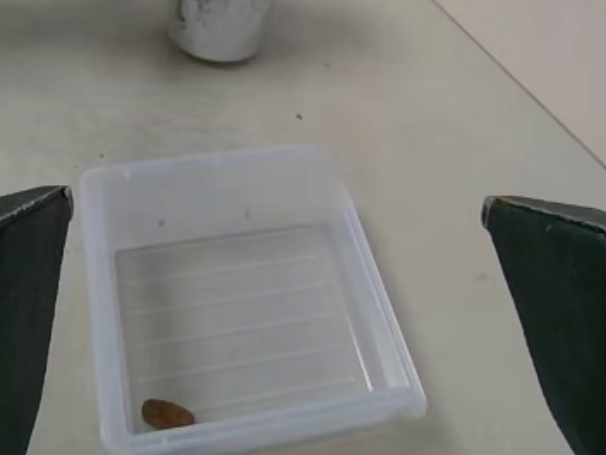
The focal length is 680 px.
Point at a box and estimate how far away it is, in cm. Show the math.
Pixel: (244, 301)
Opposite edges: (92, 321), (381, 279)
Apparent span = √((381 − 92)² + (321 − 279)²) = 292 px
True span ≈ 11.1 cm
Distance = focal length × true span ÷ apparent span = 680 × 11.1 ÷ 292 = 25.8 cm
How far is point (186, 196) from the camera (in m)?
0.277
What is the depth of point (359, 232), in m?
0.276
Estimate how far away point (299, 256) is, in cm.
27.4
